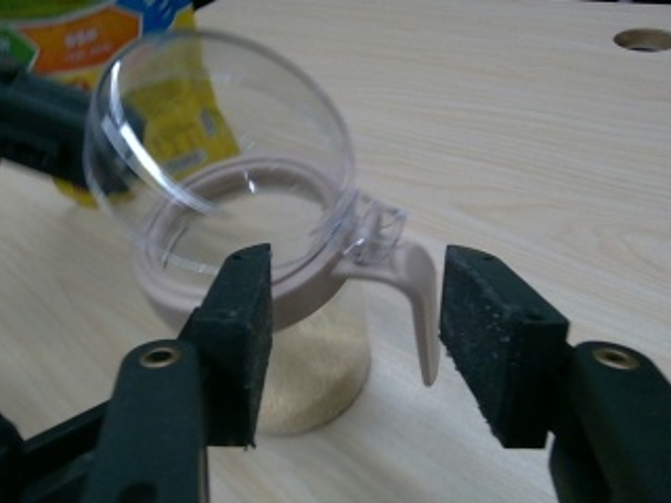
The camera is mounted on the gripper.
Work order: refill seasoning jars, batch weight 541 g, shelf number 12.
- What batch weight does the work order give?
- 541 g
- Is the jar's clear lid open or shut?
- The jar's clear lid is open.
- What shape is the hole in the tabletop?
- The hole in the tabletop is round.
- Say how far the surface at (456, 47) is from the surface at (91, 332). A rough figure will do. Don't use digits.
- Forty centimetres
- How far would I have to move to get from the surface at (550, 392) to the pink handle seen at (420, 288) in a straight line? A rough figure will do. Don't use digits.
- Six centimetres
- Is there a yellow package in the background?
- Yes, there is.
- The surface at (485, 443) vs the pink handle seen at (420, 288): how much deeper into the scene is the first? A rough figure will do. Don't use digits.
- Five centimetres
